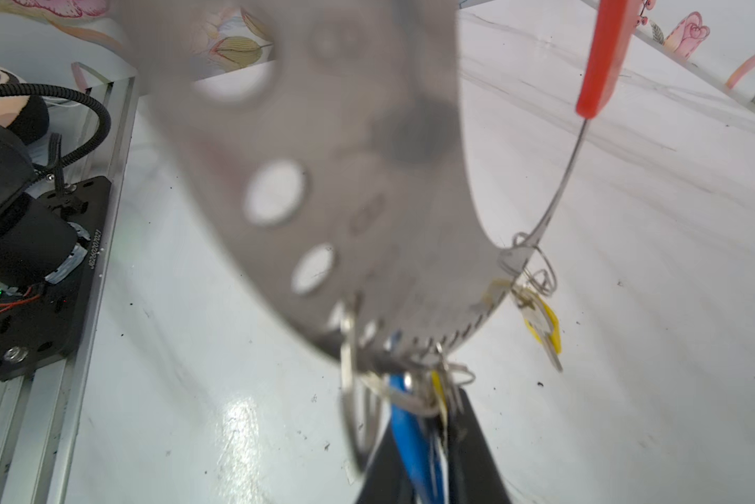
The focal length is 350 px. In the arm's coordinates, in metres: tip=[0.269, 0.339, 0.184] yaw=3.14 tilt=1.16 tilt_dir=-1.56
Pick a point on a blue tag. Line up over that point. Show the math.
Blue tag: pixel (415, 437)
Where the gripper would land: (424, 406)
Offset right in the image ≈ -0.001 m
Offset up in the image ≈ -0.010 m
Image right, in the arm's axes = (cos(yaw), sin(yaw)) = (cos(3.14), sin(3.14)) = (-1.000, 0.002)
Image up, in the arm's axes = (-sin(yaw), cos(yaw)) = (-0.002, -1.000)
Move = offset right · image right + offset up · image up = -0.001 · (-1.000, 0.002) + (-0.010) · (-0.002, -1.000) = (0.001, 0.010) m
New position = tip + move = (0.269, 0.339) + (0.001, 0.010) = (0.270, 0.349) m
Distance to move = √(0.001² + 0.010²) = 0.010 m
Lined up before moving (within 0.02 m)? 0.010 < 0.02, so yes
